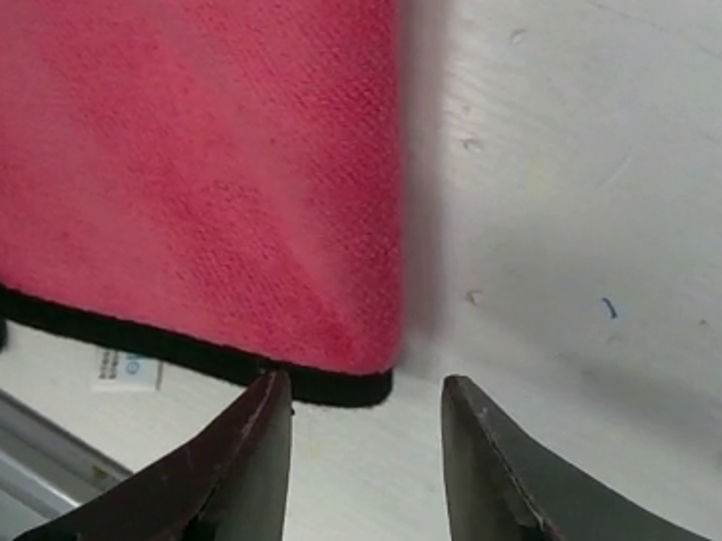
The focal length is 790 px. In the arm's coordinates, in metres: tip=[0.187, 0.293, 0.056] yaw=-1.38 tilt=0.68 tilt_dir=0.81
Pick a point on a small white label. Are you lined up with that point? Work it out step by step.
Small white label: pixel (120, 372)
Going straight down, the gripper lands at: (449, 315)
Offset right in the image ≈ -0.096 m
Offset up in the image ≈ -0.029 m
Image right, in the arm's axes = (cos(yaw), sin(yaw)) = (cos(-1.38), sin(-1.38)) = (0.190, -0.982)
Image up, in the arm's axes = (-sin(yaw), cos(yaw)) = (0.982, 0.190)
Move = offset right * image right + offset up * image up = -0.096 * (0.190, -0.982) + (-0.029) * (0.982, 0.190) = (-0.047, 0.089) m
Target = tip + move = (0.187, 0.293) + (-0.047, 0.089) = (0.140, 0.382) m
Length of the move = sqrt((-0.047)^2 + 0.089^2) = 0.101 m
Lined up (within 0.02 m)? 0.101 >= 0.02, so no
